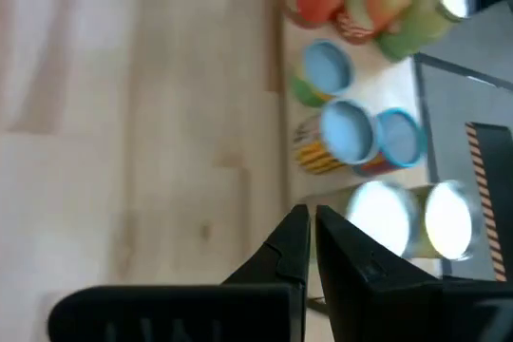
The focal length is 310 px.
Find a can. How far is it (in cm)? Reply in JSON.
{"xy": [335, 139], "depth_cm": 27.8}
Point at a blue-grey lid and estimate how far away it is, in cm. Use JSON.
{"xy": [327, 62], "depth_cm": 32.2}
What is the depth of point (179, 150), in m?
0.31
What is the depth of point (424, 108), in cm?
174.7
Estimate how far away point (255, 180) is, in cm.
34.2
